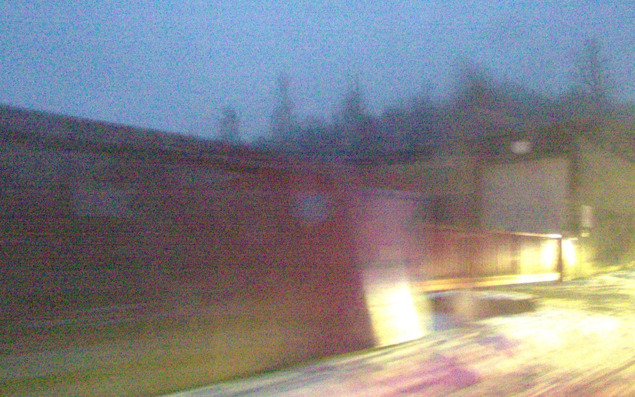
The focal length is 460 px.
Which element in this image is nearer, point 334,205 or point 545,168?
point 334,205

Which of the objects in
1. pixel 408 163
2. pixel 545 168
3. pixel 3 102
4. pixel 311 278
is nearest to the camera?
pixel 3 102

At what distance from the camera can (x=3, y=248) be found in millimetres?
3015

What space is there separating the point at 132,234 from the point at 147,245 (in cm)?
14

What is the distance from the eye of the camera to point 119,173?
3495mm

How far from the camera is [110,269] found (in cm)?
339

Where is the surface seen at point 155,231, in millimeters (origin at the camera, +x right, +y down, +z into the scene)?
(-1248, 250, 3610)

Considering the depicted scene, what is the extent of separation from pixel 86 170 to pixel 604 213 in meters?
20.1

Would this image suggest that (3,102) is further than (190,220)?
No

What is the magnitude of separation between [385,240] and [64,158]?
324 centimetres

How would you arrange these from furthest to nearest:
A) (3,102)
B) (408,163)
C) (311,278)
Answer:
(408,163) > (311,278) > (3,102)

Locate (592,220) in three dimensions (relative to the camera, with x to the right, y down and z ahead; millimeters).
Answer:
(10571, 798, 17381)

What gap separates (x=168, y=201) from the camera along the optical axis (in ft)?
12.1

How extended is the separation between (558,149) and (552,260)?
15.6 ft

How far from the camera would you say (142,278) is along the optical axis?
3.51m

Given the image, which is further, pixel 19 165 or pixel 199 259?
pixel 199 259

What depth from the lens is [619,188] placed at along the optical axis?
1977 centimetres

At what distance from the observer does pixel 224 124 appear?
396cm

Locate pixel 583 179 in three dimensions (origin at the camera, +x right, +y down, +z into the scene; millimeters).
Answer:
(9883, -683, 16858)

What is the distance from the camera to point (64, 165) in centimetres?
328

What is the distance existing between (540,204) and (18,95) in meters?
18.6

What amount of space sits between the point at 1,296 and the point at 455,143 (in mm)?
19867

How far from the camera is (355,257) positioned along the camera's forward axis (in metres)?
4.88
